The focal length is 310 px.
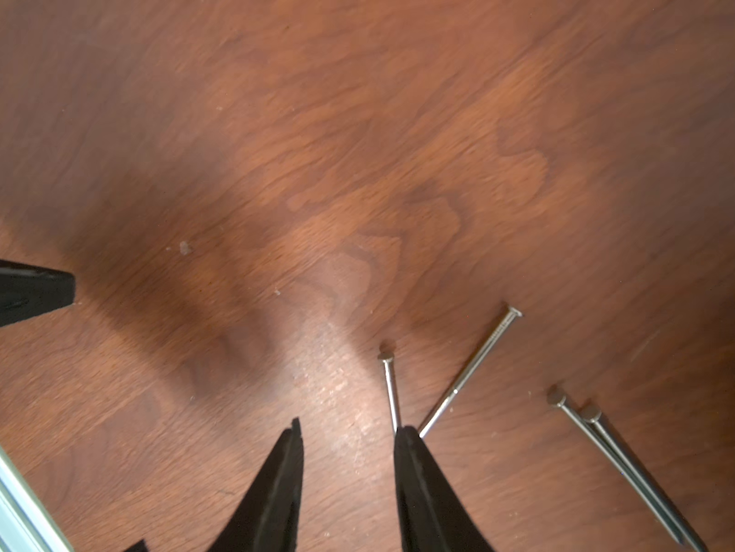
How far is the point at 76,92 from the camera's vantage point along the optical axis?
11.9 centimetres

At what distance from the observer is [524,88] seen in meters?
0.11

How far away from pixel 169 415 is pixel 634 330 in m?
0.20

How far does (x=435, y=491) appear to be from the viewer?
0.242ft

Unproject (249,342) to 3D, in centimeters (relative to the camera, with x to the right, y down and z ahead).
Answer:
(-5.2, 2.7, 13.3)

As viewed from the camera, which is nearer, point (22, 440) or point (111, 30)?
point (111, 30)

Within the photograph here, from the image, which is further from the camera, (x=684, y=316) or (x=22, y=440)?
(x=22, y=440)

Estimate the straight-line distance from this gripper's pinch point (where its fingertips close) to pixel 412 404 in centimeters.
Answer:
4.2

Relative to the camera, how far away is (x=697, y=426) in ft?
0.40

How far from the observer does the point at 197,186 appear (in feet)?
0.40

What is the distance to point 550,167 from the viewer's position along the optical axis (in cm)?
11.0

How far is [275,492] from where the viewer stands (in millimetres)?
68

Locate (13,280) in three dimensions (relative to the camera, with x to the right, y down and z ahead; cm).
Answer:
(-11.7, 0.1, 9.6)

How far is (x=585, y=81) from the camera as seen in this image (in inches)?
4.09

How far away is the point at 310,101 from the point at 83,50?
0.310 feet

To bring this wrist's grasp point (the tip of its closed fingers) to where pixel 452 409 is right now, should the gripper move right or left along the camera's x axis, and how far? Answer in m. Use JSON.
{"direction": "right", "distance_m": 0.039}

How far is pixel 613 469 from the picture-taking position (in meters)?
0.13

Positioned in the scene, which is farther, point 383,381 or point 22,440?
point 22,440

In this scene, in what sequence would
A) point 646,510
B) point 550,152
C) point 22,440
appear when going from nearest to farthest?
point 550,152, point 646,510, point 22,440

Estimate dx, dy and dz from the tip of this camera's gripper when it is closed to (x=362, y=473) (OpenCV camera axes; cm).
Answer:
(0.2, 3.4, 4.5)

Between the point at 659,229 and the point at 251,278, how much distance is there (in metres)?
0.15

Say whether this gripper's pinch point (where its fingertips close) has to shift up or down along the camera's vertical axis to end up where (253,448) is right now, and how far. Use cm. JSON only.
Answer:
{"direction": "down", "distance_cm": 2.7}

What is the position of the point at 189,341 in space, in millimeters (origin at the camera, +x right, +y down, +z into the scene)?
(-81, 27, 136)

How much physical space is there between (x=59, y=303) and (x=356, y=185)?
0.12 metres

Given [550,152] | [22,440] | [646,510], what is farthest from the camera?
[22,440]

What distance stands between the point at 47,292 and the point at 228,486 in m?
0.11
